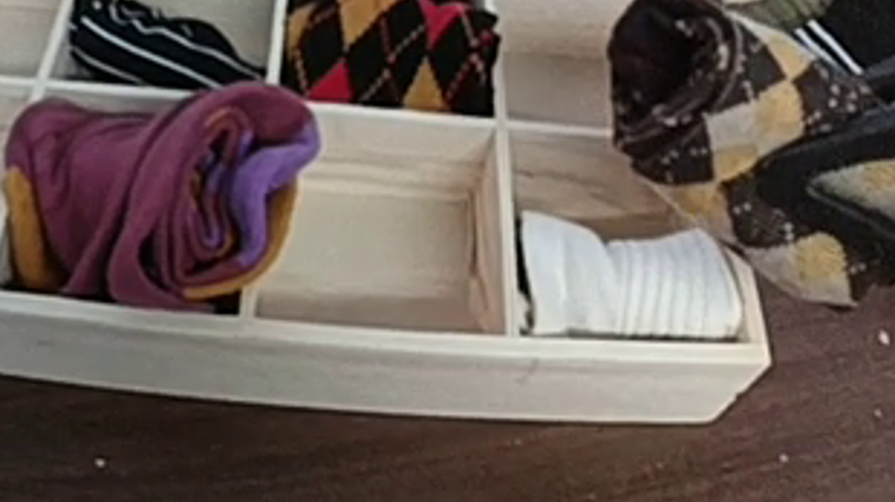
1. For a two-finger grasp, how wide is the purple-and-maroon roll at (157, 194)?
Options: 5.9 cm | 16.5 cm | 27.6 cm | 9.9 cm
5.9 cm
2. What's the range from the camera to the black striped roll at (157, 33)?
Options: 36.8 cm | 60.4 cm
36.8 cm
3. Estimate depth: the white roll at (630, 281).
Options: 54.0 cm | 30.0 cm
30.0 cm
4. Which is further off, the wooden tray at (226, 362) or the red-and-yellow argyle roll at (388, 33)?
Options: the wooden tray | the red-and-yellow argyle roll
the red-and-yellow argyle roll
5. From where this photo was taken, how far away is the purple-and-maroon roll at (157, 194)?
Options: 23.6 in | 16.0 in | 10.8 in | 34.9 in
10.8 in
